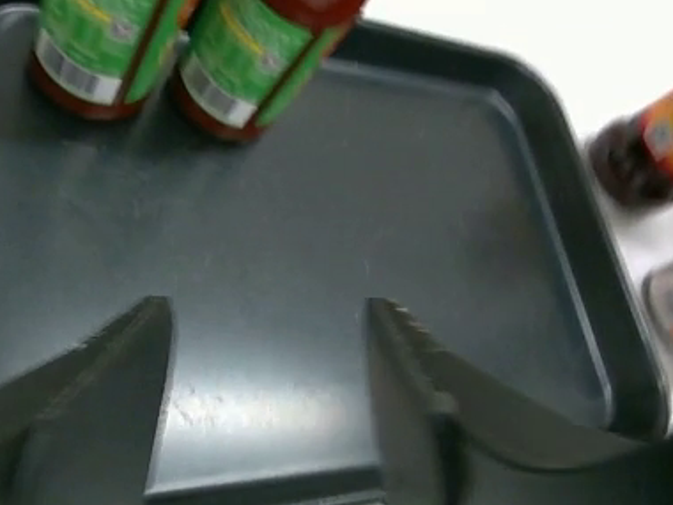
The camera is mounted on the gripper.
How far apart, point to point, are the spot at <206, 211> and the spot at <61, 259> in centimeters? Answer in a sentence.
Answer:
The vector from the spot at <206, 211> to the spot at <61, 259> has a length of 7 centimeters.
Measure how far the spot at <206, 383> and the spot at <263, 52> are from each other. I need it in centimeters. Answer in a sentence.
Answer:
distance from the spot at <206, 383> to the spot at <263, 52> is roughly 13 centimeters
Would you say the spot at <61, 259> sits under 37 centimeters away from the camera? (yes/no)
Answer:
yes
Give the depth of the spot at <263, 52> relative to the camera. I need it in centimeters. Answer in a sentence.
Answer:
The estimated depth of the spot at <263, 52> from the camera is 26 centimeters.
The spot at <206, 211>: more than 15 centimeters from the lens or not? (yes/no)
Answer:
yes
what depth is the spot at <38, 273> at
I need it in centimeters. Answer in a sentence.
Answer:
The distance between the lens and the spot at <38, 273> is 25 centimeters.
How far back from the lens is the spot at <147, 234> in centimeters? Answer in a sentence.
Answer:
Seen from the camera, the spot at <147, 234> lies at a depth of 28 centimeters.
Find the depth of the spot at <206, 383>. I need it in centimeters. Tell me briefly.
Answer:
The scene depth at the spot at <206, 383> is 26 centimeters.
